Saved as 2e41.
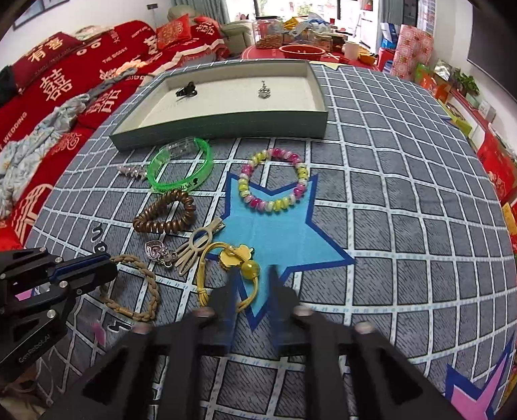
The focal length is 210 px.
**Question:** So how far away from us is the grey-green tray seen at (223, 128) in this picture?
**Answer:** The depth is 21.8 cm.

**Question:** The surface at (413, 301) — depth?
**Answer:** Roughly 11.4 cm from the viewpoint.

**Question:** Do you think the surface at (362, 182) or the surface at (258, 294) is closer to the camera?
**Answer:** The surface at (258, 294) is closest.

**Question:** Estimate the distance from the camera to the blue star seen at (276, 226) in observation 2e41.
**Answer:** Its depth is about 16.3 cm.

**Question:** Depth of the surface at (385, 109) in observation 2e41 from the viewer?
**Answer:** Somewhere near 25.5 cm.

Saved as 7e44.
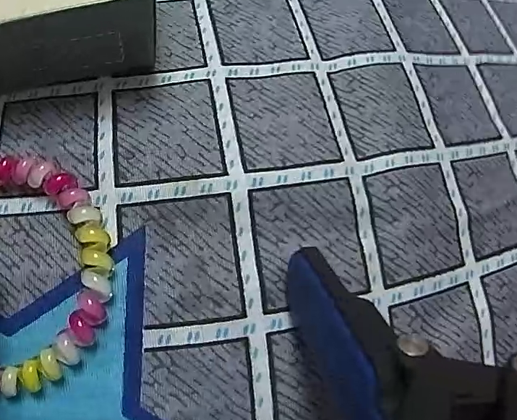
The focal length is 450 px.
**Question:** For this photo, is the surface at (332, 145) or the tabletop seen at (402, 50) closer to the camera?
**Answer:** The surface at (332, 145).

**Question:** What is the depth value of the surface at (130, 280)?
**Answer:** Around 12.1 cm.

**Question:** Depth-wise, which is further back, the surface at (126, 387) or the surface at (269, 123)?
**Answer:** It would be the surface at (269, 123).

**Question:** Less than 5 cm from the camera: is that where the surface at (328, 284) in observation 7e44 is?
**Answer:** no

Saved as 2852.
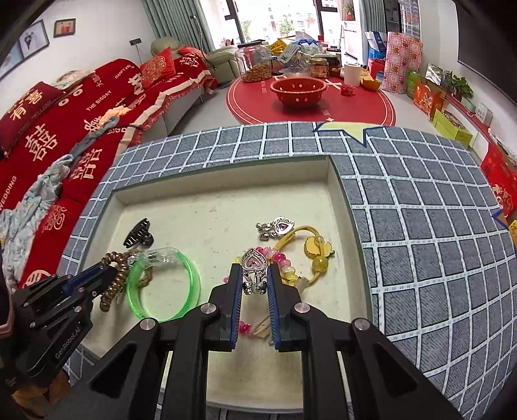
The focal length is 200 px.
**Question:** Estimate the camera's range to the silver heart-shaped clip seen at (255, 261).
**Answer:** It's about 13.1 cm away.

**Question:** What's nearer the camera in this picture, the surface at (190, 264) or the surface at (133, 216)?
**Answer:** The nearer one is the surface at (190, 264).

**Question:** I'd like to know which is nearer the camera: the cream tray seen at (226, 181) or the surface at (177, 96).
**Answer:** the cream tray seen at (226, 181)

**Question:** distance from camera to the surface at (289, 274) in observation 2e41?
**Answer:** It's about 14.1 cm away.

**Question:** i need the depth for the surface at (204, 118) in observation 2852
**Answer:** I'd estimate 159.4 cm.

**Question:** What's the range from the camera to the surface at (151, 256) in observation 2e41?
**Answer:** Somewhere near 15.3 cm.

